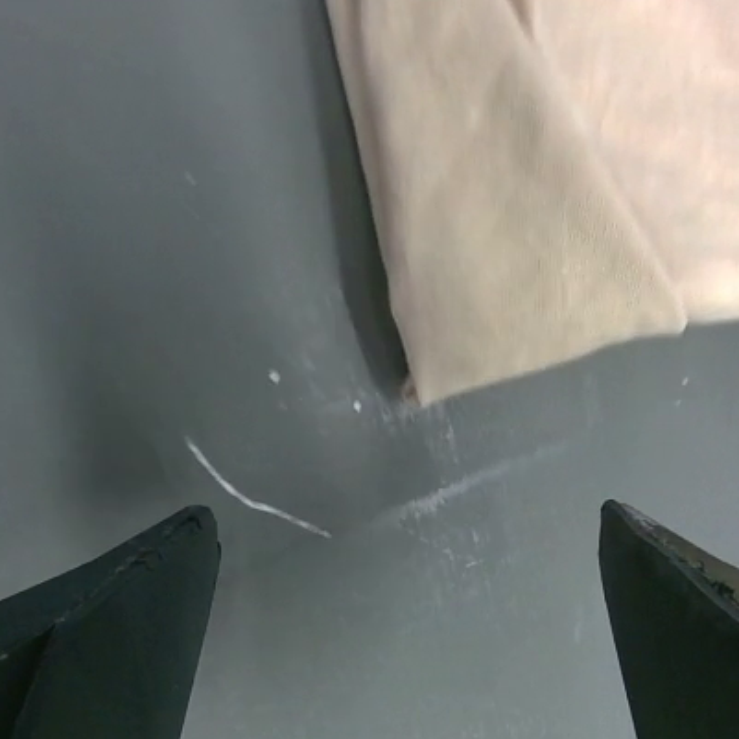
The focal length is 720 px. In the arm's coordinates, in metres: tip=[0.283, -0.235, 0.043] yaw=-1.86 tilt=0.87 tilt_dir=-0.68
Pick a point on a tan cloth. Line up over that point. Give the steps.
Tan cloth: pixel (605, 166)
Going straight down, the gripper lands at: (357, 500)
Error right in the image ≈ 0.044 m
Error up in the image ≈ 0.075 m
Image right, in the arm's axes = (cos(yaw), sin(yaw)) = (cos(-1.86), sin(-1.86)) = (-0.285, -0.958)
Image up, in the arm's axes = (-sin(yaw), cos(yaw)) = (0.958, -0.285)
Move = error right × image right + error up × image up = 0.044 × (-0.285, -0.958) + 0.075 × (0.958, -0.285) = (0.059, -0.064) m
Goal = tip + move = (0.283, -0.235) + (0.059, -0.064) = (0.342, -0.299) m
Length of the move = √(0.059² + (-0.064)²) = 0.087 m
Lined up before moving (within 0.02 m)? 0.087 ≥ 0.02, so no
